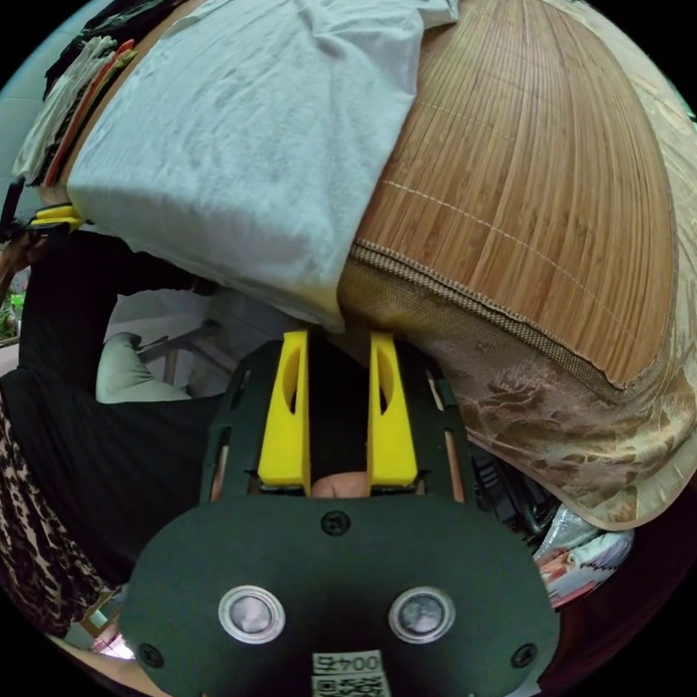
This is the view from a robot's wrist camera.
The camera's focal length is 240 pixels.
**What's nearer the camera in this picture, pixel (480,256) or pixel (452,357)?**
pixel (480,256)

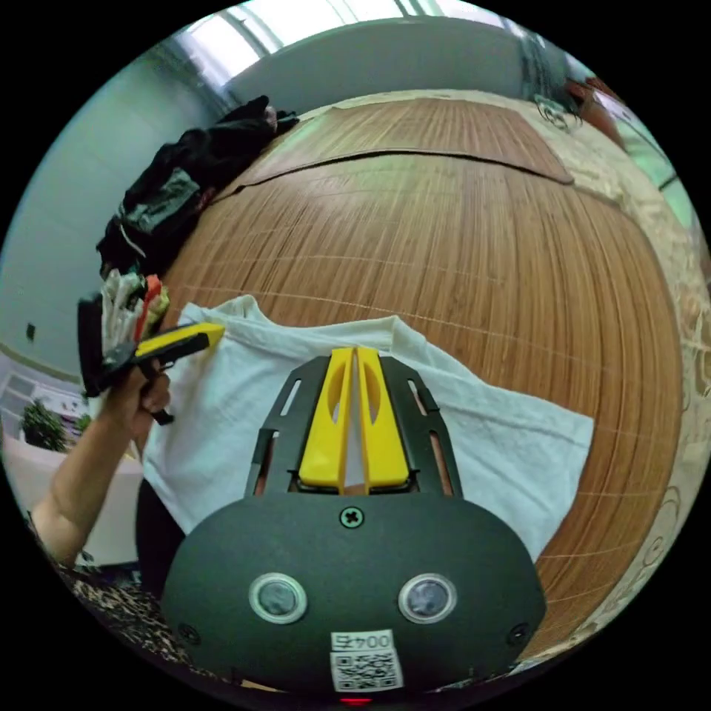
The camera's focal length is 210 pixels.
**What's nearer the camera in this picture, pixel (426,499) or pixel (489,193)?**
pixel (426,499)

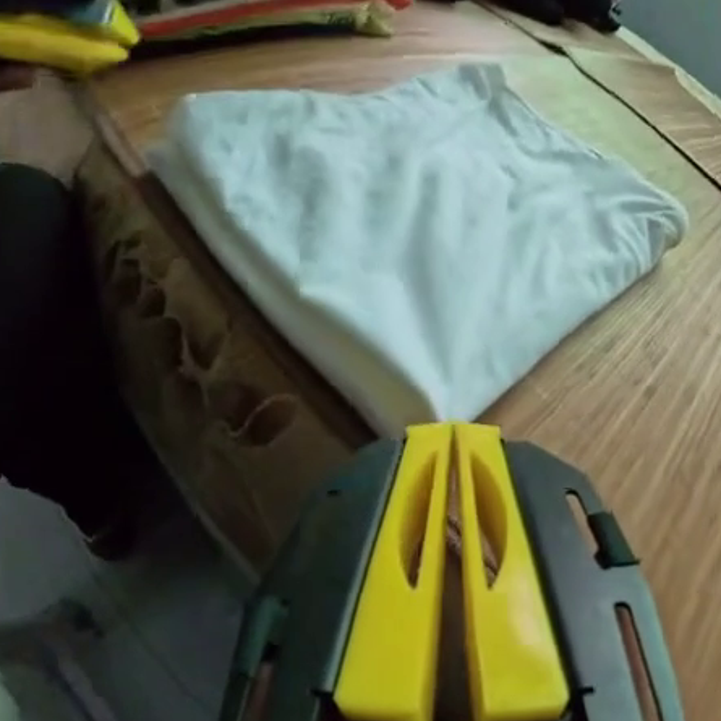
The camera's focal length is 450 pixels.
**What's nearer the camera in this picture, pixel (637,527) or pixel (554,354)?**
pixel (637,527)

